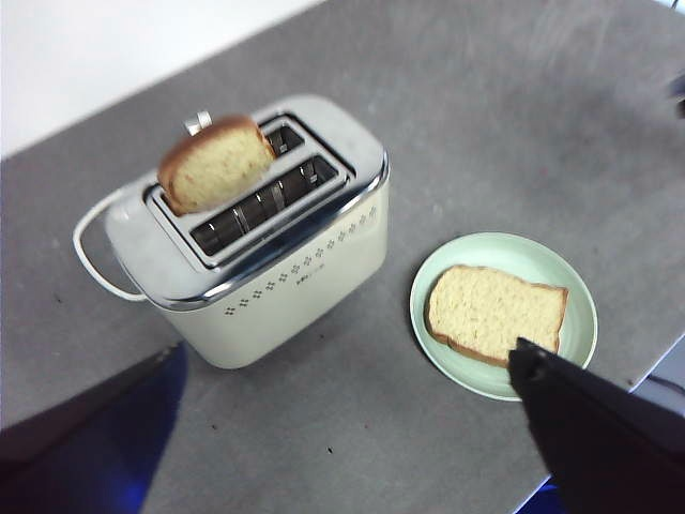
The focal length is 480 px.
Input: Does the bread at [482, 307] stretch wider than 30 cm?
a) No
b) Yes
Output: a
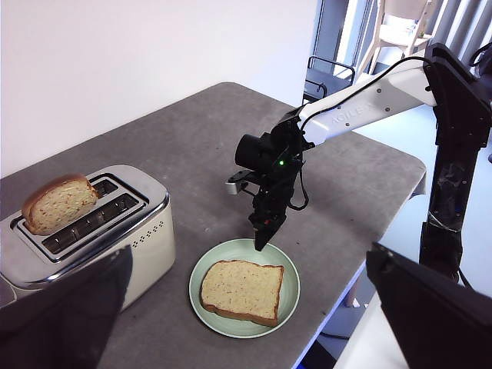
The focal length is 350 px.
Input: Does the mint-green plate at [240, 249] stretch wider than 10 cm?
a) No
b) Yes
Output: b
